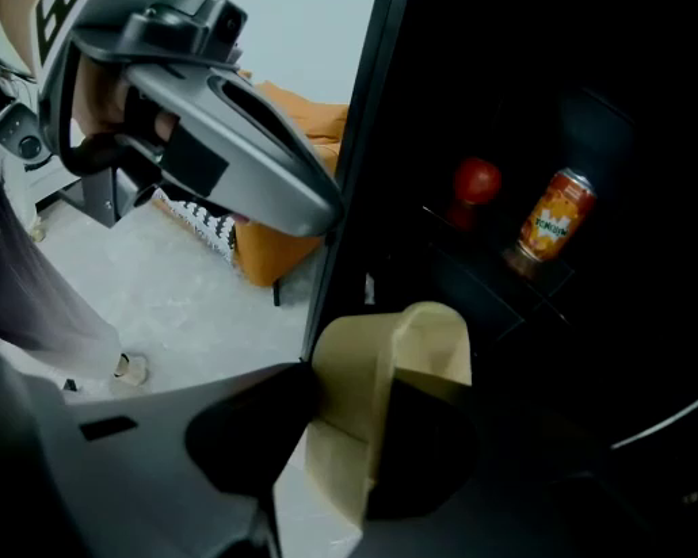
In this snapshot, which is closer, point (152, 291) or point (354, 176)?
point (354, 176)

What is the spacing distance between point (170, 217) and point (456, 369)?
1433 mm

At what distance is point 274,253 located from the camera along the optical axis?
1.896 ft

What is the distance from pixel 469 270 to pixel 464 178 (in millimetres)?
225

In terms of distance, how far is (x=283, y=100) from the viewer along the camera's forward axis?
2.170 feet

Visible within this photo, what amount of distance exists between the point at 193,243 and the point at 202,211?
487mm

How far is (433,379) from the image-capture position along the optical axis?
0.075m

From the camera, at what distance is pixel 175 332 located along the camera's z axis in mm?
607

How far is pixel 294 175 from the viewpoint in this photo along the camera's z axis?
2.55 inches

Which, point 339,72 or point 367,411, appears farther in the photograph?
point 339,72

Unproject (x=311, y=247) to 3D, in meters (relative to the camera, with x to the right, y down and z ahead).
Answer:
(-0.144, -0.121, 0.760)

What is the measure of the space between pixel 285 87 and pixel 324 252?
102.6 cm

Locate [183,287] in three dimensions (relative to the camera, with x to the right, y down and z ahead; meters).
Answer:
(-0.705, 0.050, 0.718)

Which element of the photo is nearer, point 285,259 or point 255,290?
point 285,259

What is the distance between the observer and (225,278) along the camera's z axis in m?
0.797

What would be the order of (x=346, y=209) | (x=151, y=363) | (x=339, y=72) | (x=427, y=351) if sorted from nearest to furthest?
(x=427, y=351)
(x=346, y=209)
(x=151, y=363)
(x=339, y=72)

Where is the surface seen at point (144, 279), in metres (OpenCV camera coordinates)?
(-0.934, 0.022, 0.679)

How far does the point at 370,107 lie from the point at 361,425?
216 millimetres

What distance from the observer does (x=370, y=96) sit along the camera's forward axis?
13.4cm

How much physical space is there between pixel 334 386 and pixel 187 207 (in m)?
0.736

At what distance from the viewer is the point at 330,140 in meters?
0.666

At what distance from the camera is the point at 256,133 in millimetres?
58

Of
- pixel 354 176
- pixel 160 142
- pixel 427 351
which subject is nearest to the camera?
pixel 160 142
